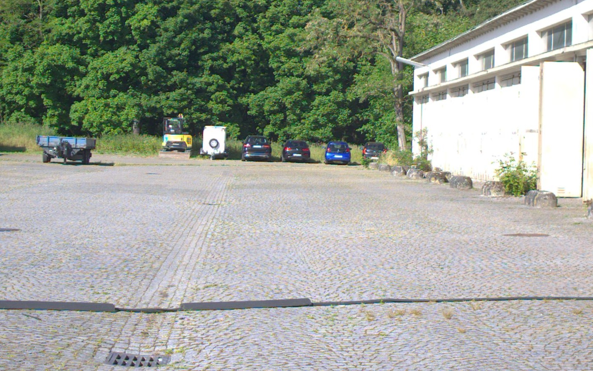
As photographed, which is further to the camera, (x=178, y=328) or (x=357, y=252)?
(x=357, y=252)

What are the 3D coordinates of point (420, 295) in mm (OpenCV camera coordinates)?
(1233, 1084, 14387)

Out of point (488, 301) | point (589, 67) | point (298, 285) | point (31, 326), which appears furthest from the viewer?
point (589, 67)

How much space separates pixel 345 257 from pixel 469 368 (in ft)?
29.9

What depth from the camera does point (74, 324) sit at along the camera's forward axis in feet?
39.3

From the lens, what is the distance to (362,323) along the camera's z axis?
12270 mm

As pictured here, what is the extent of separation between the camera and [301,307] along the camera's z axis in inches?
516

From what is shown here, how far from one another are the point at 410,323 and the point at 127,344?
8.29 feet

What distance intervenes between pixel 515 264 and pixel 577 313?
4872 millimetres

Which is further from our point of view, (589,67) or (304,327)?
(589,67)

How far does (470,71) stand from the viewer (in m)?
61.9

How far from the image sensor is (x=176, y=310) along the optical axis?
1339cm

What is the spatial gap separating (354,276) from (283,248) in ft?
13.1

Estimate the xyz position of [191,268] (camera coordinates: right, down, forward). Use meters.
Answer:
(-1.28, 1.00, 17.53)

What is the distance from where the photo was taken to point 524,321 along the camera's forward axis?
12490mm

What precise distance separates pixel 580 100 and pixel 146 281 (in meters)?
24.3

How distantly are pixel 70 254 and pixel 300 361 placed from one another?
8.54 m

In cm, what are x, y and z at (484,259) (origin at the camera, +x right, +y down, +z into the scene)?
(240, 94, 1851)

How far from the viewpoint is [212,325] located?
1239 cm

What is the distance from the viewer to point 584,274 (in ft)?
54.0

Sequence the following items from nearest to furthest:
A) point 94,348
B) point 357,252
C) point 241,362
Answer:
1. point 241,362
2. point 94,348
3. point 357,252

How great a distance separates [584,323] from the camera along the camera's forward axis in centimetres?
1221

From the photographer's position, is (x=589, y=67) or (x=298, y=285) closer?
(x=298, y=285)
